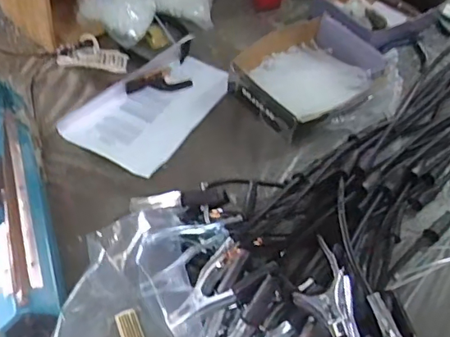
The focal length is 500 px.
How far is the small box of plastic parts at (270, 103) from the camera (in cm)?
92.3
